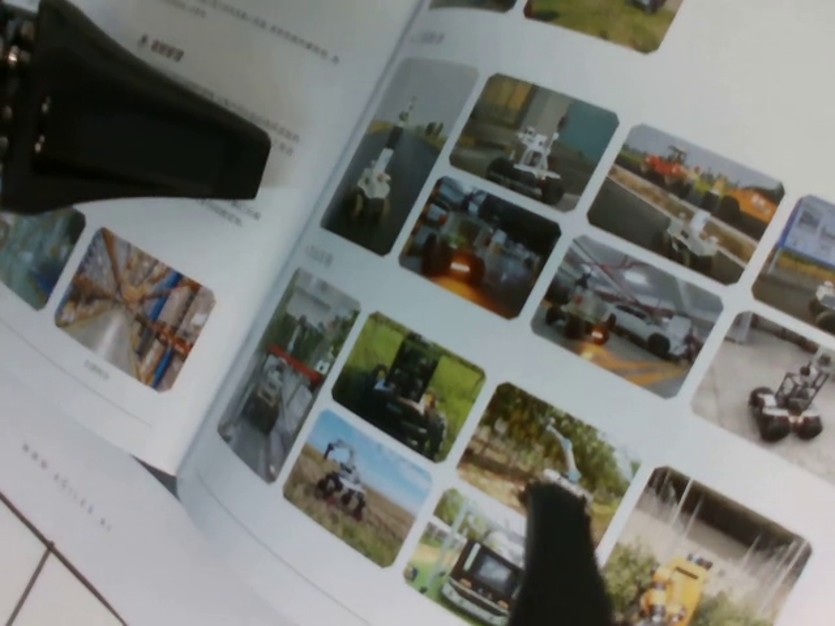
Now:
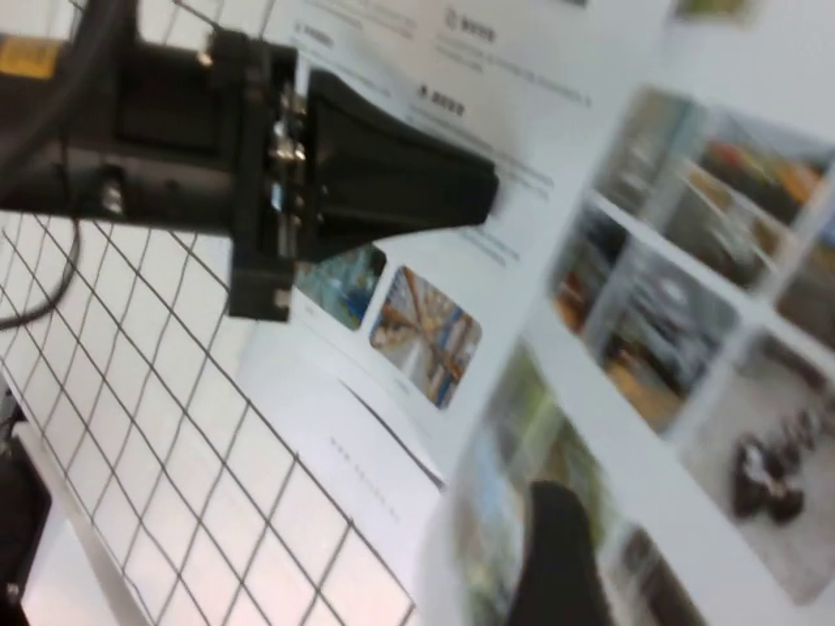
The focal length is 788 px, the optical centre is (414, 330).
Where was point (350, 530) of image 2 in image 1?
[49, 555]
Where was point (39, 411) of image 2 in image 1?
out of view
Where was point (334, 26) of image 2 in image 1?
out of view
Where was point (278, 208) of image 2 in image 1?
out of view
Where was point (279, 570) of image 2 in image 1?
out of view
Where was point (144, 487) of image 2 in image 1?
out of view
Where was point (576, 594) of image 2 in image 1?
on the gripper
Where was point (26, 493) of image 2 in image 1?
out of view
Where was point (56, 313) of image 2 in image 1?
out of view
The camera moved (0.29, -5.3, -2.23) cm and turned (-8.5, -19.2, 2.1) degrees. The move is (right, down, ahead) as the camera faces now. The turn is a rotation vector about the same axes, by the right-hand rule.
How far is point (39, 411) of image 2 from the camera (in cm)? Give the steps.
Same point in image 1: out of view, so can't triangulate
Depth by eye ≈ 61.7 cm
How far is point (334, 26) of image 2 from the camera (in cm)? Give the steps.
Same point in image 1: out of view, so can't triangulate
Depth by eye ≈ 37.4 cm
